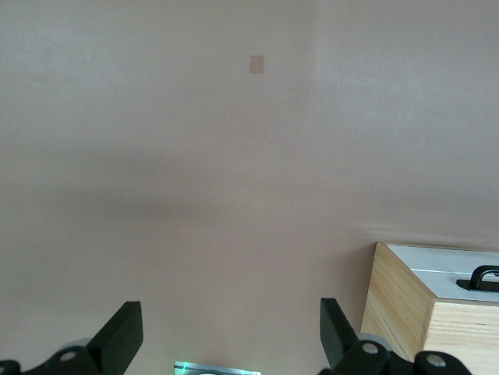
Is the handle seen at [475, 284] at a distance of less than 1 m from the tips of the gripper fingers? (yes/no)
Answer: Yes
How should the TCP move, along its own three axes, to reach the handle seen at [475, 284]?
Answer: Right by 0.338 m, then down by 0.099 m, then forward by 0.268 m
